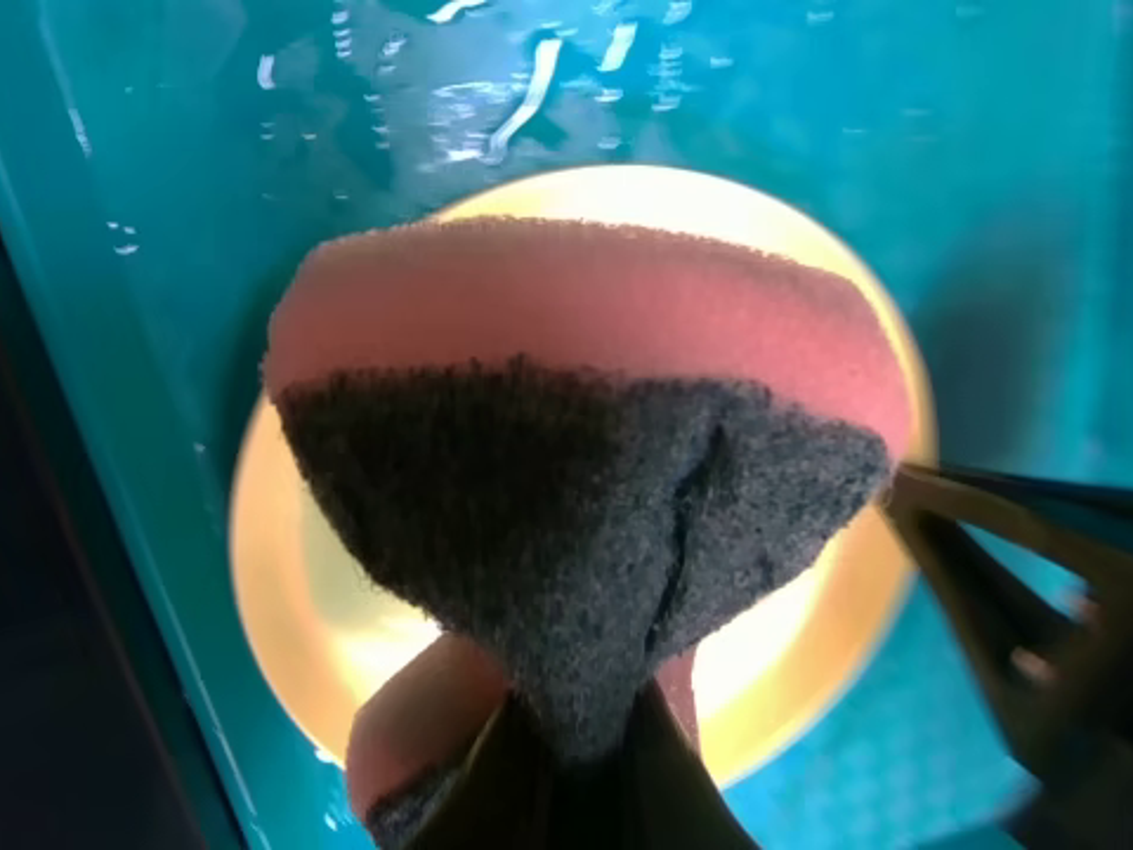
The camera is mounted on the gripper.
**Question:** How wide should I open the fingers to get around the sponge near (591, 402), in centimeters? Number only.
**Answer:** 5.0

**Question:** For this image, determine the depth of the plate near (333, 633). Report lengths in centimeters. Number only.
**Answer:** 21.2

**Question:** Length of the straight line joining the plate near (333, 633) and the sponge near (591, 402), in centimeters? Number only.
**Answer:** 17.5

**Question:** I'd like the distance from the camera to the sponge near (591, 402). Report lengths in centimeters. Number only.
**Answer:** 6.3

